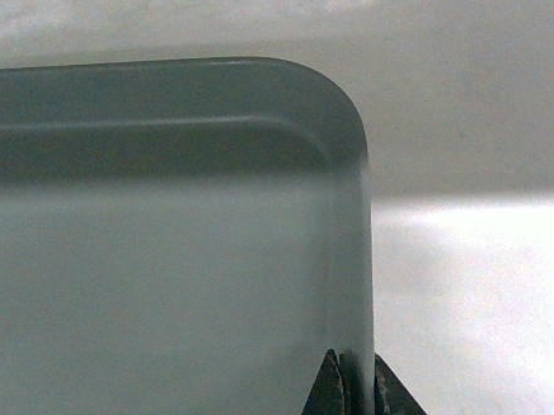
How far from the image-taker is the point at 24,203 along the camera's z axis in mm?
139

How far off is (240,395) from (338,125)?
0.07 metres

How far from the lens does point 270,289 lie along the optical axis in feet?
0.38

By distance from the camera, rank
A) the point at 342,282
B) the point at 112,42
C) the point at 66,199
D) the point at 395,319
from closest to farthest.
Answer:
the point at 342,282, the point at 66,199, the point at 395,319, the point at 112,42

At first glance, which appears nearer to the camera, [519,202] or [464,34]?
[519,202]

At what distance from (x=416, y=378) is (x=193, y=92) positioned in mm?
106

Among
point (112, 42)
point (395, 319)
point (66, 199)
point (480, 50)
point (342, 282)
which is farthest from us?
point (112, 42)

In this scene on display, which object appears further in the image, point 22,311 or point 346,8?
point 346,8

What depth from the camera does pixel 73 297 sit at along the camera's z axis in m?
0.12

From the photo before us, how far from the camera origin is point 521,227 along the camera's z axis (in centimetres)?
18.4

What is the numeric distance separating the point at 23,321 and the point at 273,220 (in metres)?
0.06

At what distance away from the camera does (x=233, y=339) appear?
0.11 m

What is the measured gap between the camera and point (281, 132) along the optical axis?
0.462 feet

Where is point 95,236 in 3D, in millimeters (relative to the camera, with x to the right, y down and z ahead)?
(-45, 8, 130)

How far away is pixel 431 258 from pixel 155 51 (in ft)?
0.66

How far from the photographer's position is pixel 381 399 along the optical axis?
0.08 m

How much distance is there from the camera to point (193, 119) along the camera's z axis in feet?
0.47

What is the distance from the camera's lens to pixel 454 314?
0.17 meters

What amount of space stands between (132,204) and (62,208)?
0.02 m

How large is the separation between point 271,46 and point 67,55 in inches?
4.47

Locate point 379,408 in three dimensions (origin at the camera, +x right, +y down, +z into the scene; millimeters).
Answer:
(16, 32, 79)

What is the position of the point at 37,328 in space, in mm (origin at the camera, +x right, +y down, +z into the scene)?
(-56, 28, 119)

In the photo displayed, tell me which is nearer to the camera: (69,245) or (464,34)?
(69,245)
